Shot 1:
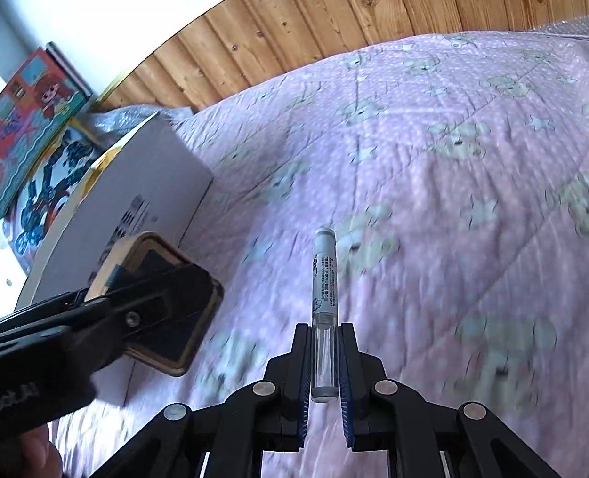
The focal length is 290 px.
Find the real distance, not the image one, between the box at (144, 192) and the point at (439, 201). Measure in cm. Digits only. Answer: 27.4
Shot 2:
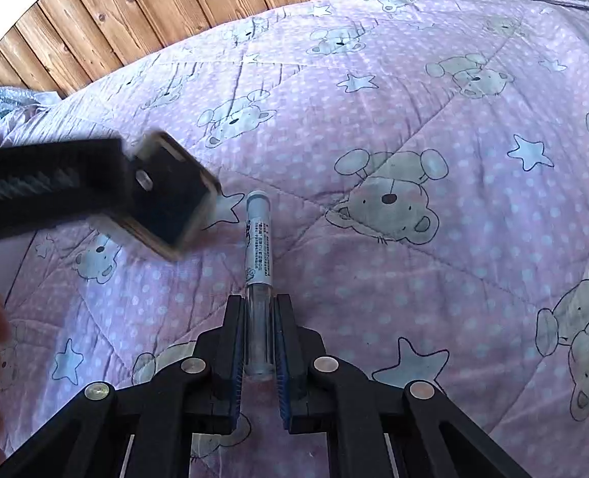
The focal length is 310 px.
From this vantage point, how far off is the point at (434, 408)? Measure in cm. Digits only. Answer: 6.2
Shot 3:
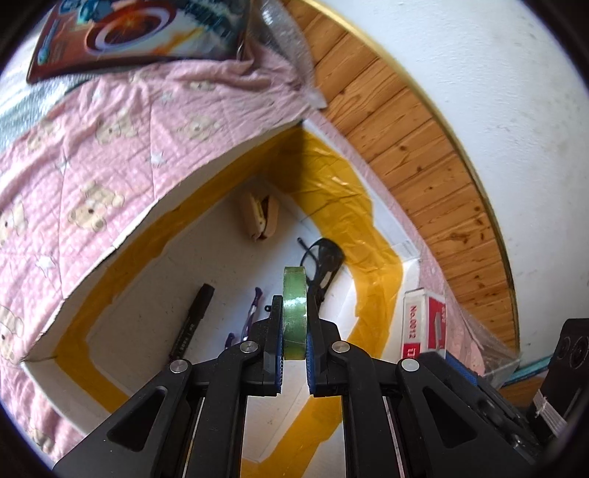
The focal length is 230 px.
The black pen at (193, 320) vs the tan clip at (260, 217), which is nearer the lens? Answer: black pen
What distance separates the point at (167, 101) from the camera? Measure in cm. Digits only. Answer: 25.2
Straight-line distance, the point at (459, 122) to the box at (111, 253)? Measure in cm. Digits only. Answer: 59.5
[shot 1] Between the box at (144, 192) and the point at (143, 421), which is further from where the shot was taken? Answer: box at (144, 192)
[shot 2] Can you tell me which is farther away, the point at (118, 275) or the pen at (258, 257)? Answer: point at (118, 275)
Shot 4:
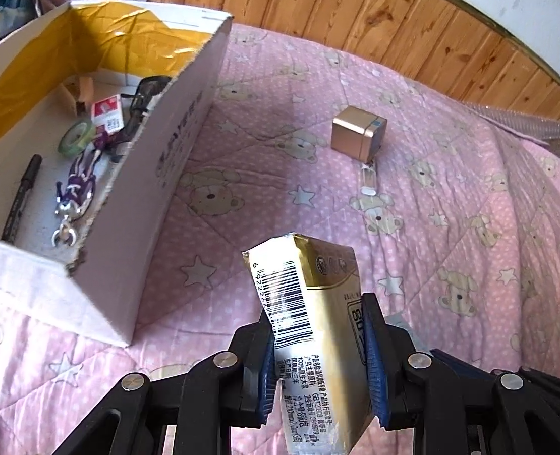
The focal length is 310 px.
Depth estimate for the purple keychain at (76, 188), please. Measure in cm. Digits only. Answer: 22.9
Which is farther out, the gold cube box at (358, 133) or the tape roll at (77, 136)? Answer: gold cube box
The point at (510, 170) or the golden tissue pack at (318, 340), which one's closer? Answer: golden tissue pack at (318, 340)
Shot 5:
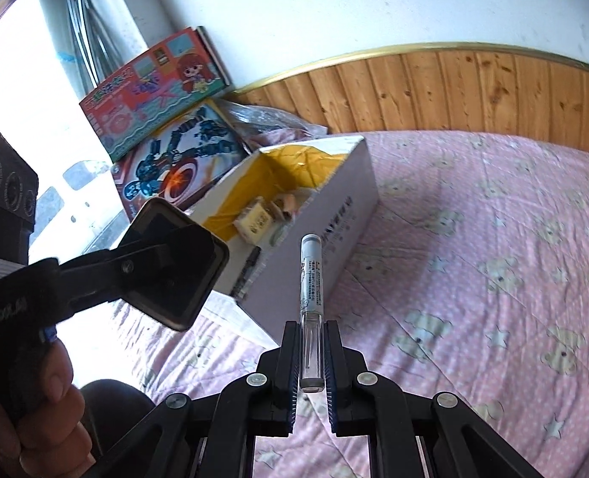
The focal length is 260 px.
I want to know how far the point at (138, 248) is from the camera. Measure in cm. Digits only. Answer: 9.0
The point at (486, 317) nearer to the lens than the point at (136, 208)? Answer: Yep.
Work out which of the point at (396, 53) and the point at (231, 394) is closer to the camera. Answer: point at (231, 394)
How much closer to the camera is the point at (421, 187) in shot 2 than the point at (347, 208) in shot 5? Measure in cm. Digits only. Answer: 19.3
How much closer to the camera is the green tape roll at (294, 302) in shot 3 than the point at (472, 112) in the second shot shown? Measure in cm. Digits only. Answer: 6.1
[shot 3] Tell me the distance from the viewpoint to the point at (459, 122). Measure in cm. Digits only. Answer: 34.7
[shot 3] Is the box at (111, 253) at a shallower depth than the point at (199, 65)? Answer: Yep.
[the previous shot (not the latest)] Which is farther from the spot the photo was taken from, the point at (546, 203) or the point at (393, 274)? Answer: point at (546, 203)
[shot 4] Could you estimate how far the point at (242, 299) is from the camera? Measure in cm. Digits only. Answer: 23.5
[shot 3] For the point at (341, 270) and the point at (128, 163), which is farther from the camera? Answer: point at (341, 270)
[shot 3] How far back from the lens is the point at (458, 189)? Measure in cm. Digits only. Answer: 43.8
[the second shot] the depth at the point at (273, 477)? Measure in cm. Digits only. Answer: 9.0
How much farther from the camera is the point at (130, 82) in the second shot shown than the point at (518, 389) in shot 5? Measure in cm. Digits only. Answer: 19.9
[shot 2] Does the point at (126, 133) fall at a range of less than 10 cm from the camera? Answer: Nope.
